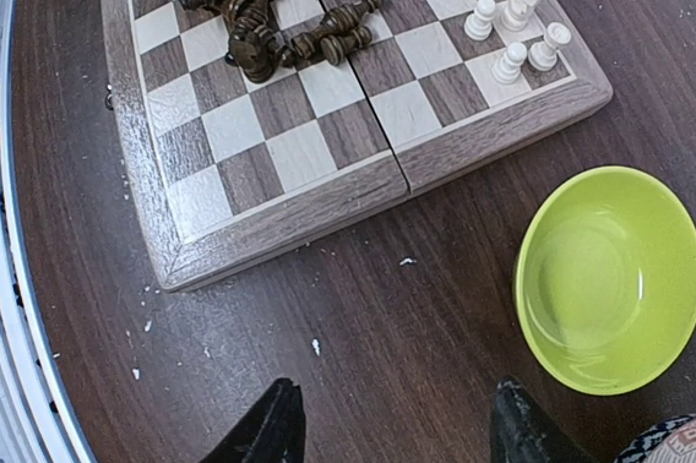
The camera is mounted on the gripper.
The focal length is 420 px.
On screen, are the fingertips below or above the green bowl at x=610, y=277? Below.
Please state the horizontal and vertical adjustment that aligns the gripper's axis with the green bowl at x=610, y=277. Right by 0.126 m and down by 0.052 m.
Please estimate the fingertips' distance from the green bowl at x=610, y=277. Roughly 0.174 m.
